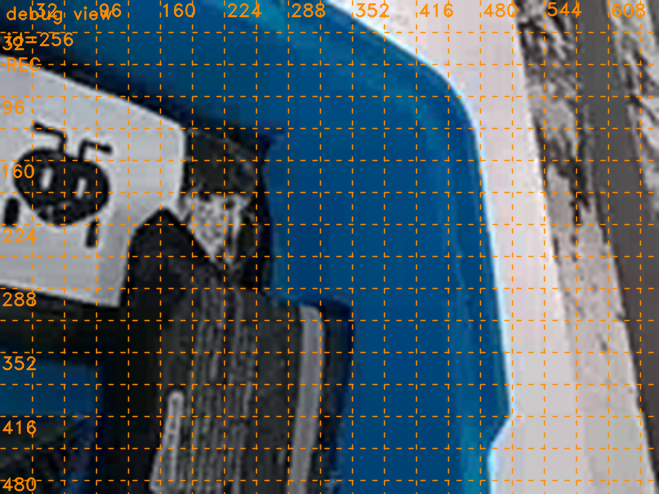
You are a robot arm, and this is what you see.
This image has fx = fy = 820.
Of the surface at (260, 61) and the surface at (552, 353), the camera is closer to the surface at (260, 61).
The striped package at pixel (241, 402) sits 22.6 centimetres from the camera.
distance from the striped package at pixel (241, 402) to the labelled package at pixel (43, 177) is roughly 7.9 centimetres
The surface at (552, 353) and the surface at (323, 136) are 20.4 centimetres apart.
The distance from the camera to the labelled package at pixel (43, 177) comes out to 20.9 centimetres.
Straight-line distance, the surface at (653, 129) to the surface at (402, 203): 268.9 centimetres.
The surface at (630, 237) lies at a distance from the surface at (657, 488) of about 70.7 centimetres.
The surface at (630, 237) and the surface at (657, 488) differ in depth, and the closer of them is the surface at (657, 488).
